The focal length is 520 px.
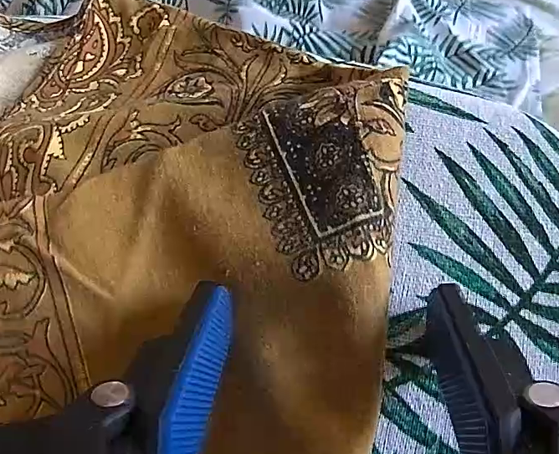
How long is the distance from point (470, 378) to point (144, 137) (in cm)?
12.3

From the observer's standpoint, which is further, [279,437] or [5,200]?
[5,200]

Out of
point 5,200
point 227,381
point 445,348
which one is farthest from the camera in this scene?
point 5,200

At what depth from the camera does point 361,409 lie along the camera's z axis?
0.366 feet

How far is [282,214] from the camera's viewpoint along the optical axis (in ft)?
0.438

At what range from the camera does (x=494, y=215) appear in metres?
0.148

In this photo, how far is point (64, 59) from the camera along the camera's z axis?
0.635 ft

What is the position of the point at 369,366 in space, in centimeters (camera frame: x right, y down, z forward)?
(2.0, 3.2, 11.5)

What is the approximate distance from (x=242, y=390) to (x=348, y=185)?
2.23 inches

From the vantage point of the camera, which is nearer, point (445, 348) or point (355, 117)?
point (445, 348)

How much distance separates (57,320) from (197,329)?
5.3 centimetres

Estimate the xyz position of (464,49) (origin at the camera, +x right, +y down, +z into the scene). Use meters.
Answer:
(0.200, -0.192, 0.526)

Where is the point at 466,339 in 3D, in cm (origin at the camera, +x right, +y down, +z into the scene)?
(3.5, 2.2, 9.3)

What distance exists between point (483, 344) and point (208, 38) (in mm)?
151

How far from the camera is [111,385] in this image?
0.277ft

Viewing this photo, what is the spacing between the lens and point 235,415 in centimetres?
11.6

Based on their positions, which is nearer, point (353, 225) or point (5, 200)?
point (353, 225)

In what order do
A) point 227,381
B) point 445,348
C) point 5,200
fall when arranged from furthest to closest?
point 5,200, point 227,381, point 445,348

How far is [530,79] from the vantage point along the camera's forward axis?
51.7cm

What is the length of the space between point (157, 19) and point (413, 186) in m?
0.124

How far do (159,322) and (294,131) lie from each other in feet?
0.205

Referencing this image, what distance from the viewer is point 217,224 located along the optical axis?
13.7cm

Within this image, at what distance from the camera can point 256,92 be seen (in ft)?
0.564
